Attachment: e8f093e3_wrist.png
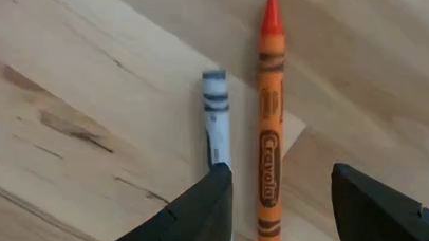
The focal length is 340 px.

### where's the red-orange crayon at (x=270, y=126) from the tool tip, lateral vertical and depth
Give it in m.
Left 0.005 m; up 0.012 m; forward 0.016 m.

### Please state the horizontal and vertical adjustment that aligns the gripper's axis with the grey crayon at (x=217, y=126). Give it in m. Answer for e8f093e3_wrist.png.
Left 0.024 m; up 0.011 m.

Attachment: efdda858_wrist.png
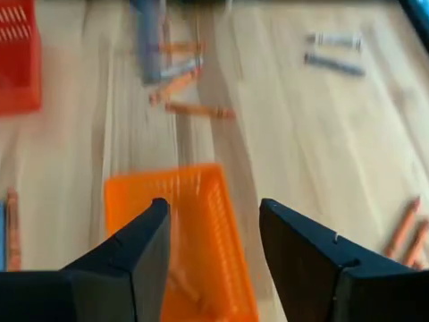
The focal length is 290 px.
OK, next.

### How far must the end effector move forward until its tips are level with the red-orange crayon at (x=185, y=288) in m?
0.126 m.

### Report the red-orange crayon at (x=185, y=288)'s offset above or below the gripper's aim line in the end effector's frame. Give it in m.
Down 0.161 m.

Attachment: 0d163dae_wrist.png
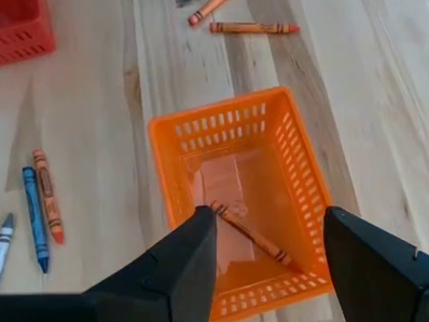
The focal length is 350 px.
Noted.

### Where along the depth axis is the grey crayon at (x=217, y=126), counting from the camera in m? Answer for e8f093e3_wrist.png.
0.120 m.

